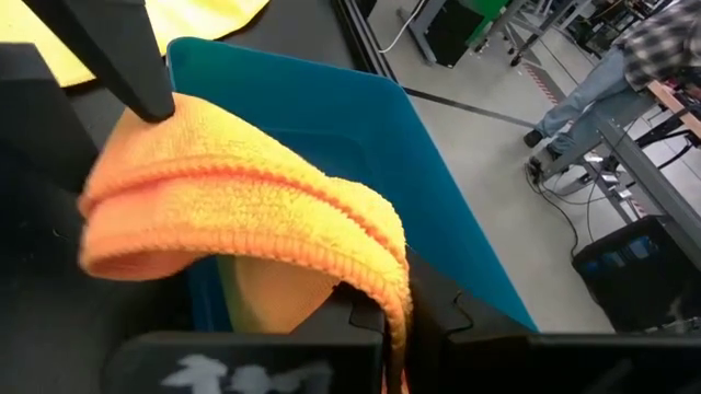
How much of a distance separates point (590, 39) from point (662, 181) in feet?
11.577

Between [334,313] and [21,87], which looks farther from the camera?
[21,87]

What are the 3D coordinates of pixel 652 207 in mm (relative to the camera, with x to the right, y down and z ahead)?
(1786, 42, 2097)

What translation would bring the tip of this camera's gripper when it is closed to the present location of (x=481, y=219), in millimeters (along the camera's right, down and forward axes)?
(692, 87, 1836)

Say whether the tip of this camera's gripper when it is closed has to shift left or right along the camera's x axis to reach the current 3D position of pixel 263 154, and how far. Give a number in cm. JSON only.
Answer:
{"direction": "left", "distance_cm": 3.2}

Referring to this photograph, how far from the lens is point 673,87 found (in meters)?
1.994

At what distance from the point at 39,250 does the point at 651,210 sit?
2742 millimetres

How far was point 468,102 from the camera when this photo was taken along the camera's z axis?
8.791 feet

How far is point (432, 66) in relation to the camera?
107.75 inches

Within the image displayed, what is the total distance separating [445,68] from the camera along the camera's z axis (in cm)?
283.6

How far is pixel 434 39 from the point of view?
269.3 centimetres

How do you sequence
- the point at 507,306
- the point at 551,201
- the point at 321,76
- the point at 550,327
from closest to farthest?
the point at 507,306 < the point at 321,76 < the point at 550,327 < the point at 551,201

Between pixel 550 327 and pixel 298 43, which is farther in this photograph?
pixel 550 327

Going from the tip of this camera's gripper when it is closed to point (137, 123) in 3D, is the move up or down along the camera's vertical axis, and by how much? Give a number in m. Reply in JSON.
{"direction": "up", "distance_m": 0.044}

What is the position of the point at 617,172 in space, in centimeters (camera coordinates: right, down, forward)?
(179.7, -19.0, 239.2)

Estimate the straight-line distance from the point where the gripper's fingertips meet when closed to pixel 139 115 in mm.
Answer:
90

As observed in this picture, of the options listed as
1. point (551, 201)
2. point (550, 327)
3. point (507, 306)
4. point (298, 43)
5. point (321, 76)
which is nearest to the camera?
point (507, 306)

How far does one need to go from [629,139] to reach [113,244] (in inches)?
107.30

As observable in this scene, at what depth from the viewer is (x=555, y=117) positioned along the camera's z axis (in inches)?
98.99

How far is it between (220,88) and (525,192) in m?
2.424

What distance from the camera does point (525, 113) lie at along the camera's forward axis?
3094mm

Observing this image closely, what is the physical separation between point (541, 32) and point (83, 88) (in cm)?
410.8

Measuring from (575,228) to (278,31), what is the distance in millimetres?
2532

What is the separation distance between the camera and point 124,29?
109mm

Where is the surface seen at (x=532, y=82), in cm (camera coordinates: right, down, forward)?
(188.3, -123.7, 369.6)

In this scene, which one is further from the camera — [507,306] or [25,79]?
[507,306]

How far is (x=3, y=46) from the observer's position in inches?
5.47
